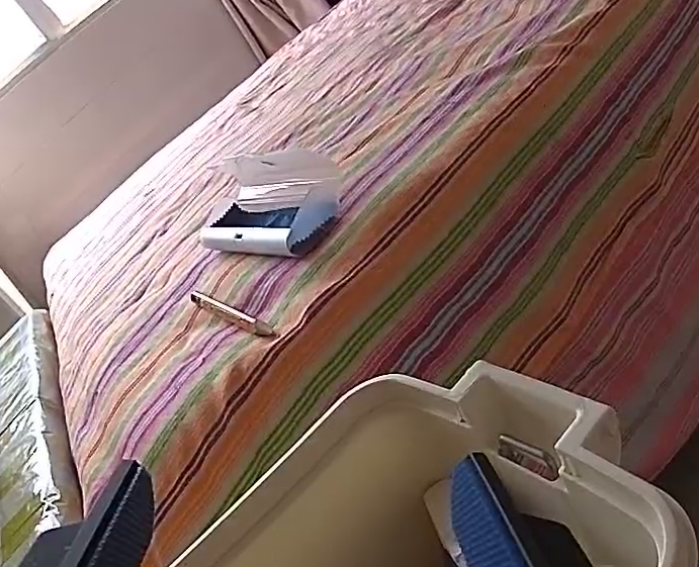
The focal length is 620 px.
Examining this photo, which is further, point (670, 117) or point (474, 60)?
point (474, 60)

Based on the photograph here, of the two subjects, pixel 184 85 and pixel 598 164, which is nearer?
pixel 598 164

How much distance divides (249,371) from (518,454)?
0.180 meters

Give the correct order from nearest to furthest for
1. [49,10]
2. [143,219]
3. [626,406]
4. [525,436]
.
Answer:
[525,436]
[626,406]
[143,219]
[49,10]

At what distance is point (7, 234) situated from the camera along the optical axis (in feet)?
8.079

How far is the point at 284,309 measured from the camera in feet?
1.245

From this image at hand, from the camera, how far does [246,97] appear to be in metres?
1.235

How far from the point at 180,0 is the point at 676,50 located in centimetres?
271.8

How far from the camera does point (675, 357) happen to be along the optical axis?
0.492m

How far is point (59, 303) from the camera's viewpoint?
967 millimetres

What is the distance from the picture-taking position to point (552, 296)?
16.49 inches

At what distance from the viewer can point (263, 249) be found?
45.1cm

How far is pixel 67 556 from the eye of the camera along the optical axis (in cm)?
8.3

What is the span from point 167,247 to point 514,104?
0.430 metres

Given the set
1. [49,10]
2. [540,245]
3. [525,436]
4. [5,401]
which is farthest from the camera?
[49,10]

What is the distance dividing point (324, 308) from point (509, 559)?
10.98 inches

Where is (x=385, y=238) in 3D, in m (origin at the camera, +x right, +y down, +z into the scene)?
(0.023, -0.028, 0.386)

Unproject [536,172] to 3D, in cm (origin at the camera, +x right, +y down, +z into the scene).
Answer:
(13.0, -7.7, 41.3)

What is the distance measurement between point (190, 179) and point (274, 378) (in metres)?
0.634

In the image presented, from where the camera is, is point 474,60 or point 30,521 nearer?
point 30,521

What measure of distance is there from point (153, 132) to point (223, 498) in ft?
8.800

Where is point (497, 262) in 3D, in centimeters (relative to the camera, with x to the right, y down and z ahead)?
(9.6, -1.4, 39.8)

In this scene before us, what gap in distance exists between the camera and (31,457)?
0.481 m
